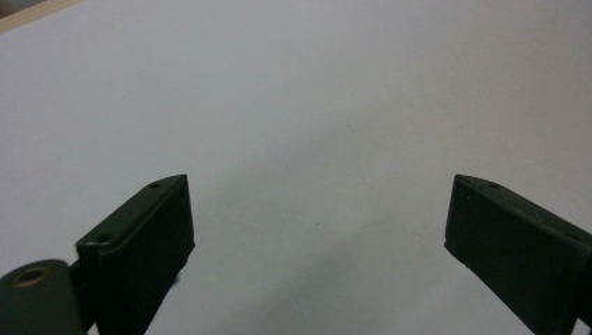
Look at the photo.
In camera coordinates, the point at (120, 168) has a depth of 203 mm.
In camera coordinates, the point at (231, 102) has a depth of 221 mm.
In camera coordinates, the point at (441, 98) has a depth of 198 mm.
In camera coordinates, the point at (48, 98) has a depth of 251 mm.
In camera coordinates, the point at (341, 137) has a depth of 192 mm.
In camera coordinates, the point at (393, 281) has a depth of 145 mm.
